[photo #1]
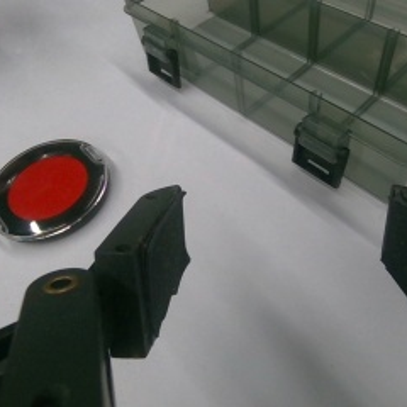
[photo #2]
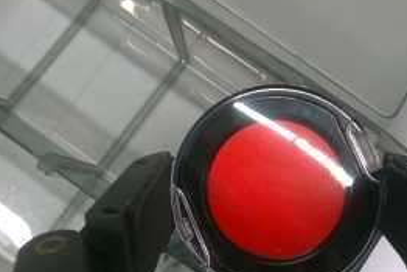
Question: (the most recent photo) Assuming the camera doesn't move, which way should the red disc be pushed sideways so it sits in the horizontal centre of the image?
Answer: left

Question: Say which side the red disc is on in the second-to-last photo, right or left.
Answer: left

